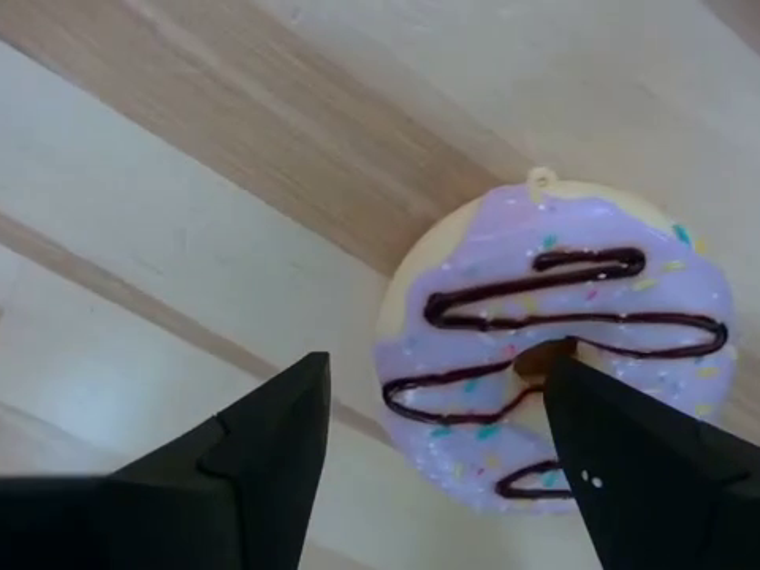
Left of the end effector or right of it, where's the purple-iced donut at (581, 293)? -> right
